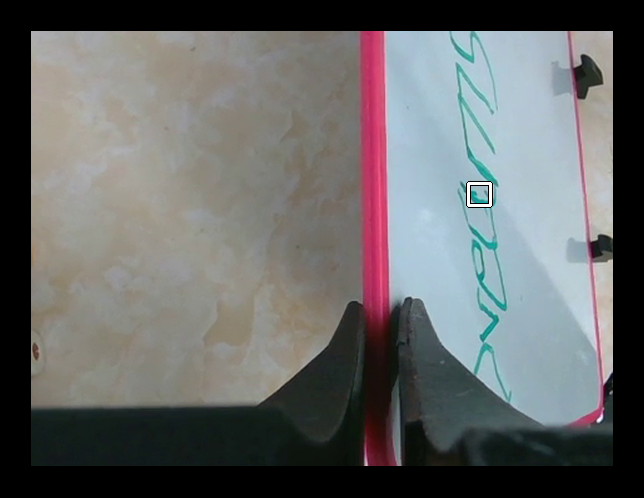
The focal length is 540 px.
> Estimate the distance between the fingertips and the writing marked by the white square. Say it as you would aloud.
Eighty-one millimetres.
